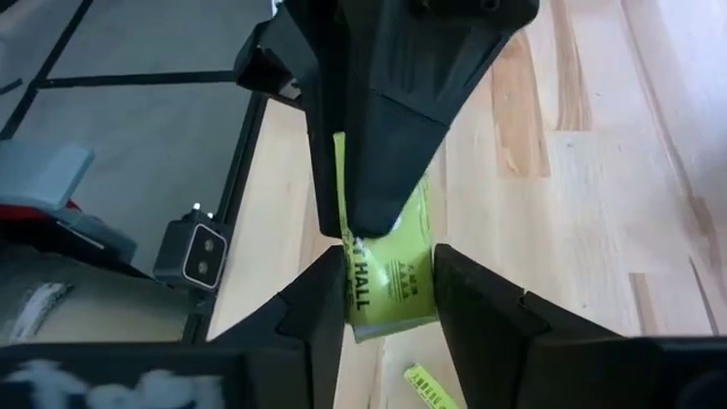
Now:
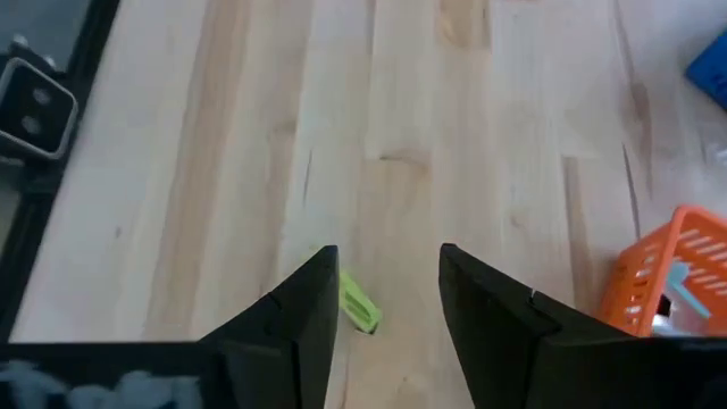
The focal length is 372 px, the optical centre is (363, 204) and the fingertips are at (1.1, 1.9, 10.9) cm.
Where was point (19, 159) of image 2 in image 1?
[188, 289]
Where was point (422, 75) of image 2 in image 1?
[490, 203]
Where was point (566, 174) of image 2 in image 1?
[635, 290]
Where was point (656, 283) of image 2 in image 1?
out of view
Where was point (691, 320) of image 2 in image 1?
out of view
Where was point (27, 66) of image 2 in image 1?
[202, 226]
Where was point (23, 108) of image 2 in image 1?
[199, 256]
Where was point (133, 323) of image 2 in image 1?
out of view
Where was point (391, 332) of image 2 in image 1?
out of view
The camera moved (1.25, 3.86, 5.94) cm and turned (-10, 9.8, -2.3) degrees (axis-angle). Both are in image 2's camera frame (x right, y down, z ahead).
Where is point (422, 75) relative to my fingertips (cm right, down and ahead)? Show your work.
In image 1: (490, 203)
Lens distortion: small
Corrected for the turn = (490, 203) rotated by (10, -9.8, 2.3) degrees = (425, 142)
Parallax in y = 142 - 75 = 67 px
Pixels from centre = 142 - 204 = -62 px
Depth = (focal length * move down - pixels from centre * move ahead) / parallax = (372 * 3.86 - (-62) * 5.94) / 67 = (1435.92 - (-368.28)) / 67 = 1804.2 / 67 = 26.9 cm
Right of the camera = (x - centre x) * depth / focal length = (422 - 363) * 26.9 / 372 = 4.3 cm
Down from the camera = (y - centre y) * depth / focal length = (75 - 204) * 26.9 / 372 = -9.3 cm
From the fingertips = (right, down, depth) - fingertips = (4.3, -9.3, 26.9) - (1.1, 1.9, 10.9) = (3.2, -11.2, 16.0) cm
Between the fingers? no
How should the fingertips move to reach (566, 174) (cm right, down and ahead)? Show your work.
In image 1: (635, 290)
Lens distortion: small
Corrected for the turn = (635, 290) rotated by (10, -9.8, 2.3) degrees = (540, 227)
Parallax in y = 227 - 174 = 53 px
Pixels from centre = 227 - 204 = 23 px
Depth = (focal length * move down - pixels from centre * move ahead) / parallax = (372 * 3.86 - 23 * 5.94) / 53 = (1435.92 - 136.62) / 53 = 1299.3 / 53 = 24.5 cm
Right of the camera = (x - centre x) * depth / focal length = (566 - 363) * 24.5 / 372 = 13.4 cm
Down from the camera = (y - centre y) * depth / focal length = (174 - 204) * 24.5 / 372 = -2.0 cm
From the fingertips = (right, down, depth) - fingertips = (13.4, -2.0, 24.5) - (1.1, 1.9, 10.9) = (12.3, -3.9, 13.6) cm
Between the fingers? no
